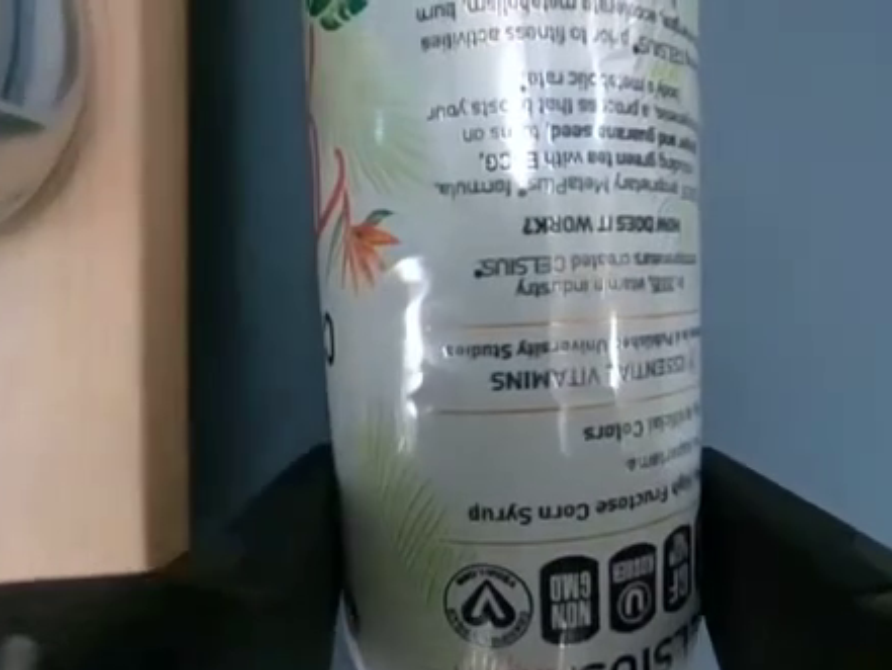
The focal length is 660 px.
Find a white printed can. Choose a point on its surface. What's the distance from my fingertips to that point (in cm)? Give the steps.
Where the fingertips would meet: at (527, 476), depth ≈ 10.9 cm
White printed can: at (502, 134), depth ≈ 7.3 cm
Ahead = object depth - fingertip depth = 7.3 - 10.9 = -3.6 cm
Right of the fingertips ≈ -0.6 cm
Down from the fingertips ≈ -4.4 cm
Total distance = √(ahead² + right² + down²) = √((-3.6)² + (-0.6)² + (-4.4)²) = 5.7 cm
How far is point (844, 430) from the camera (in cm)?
12.4
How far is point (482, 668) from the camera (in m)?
0.078
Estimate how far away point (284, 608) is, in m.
0.069
